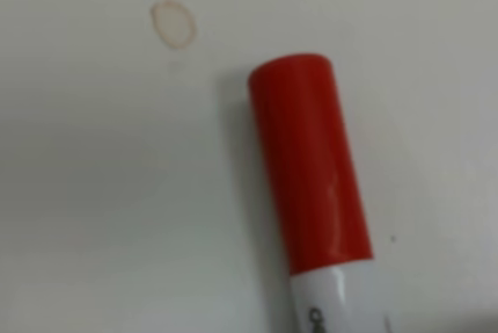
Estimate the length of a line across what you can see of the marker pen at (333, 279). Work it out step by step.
Physical span ~ 1.5 cm
Edges: (292, 289), (375, 270)
Apparent span = sqrt((375 - 292)**2 + (289 - 270)**2) = 85 px
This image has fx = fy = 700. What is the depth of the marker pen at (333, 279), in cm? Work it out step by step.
Depth = focal length * physical span / apparent span = 700 * 1.5 / 85 = 12.4 cm
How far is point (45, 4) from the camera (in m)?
0.14
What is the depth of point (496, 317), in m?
0.13
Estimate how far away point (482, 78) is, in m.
0.14
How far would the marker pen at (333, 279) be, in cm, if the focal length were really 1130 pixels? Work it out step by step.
Depth = focal length * physical span / apparent span = 1130 * 1.5 / 85 = 19.9 cm
